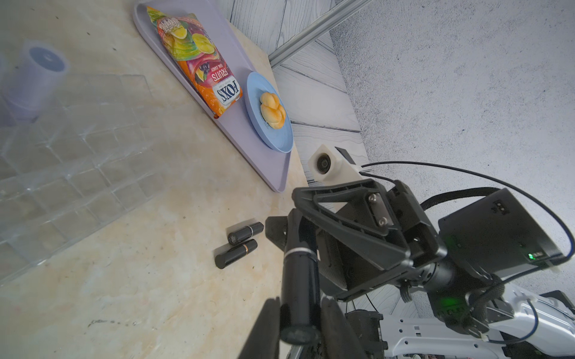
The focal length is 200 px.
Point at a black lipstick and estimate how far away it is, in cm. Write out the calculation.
Pixel: (300, 279)
Opposite edges: (282, 277), (319, 278)
Size in pixels = √((319 − 282)² + (278 − 277)²) = 37 px
Real size ≈ 1.9 cm
Distance = focal length × real size / size in pixels = 200 × 1.9 / 37 = 10.3 cm
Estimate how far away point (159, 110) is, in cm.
27.0
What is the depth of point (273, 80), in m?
0.686
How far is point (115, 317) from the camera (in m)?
0.179
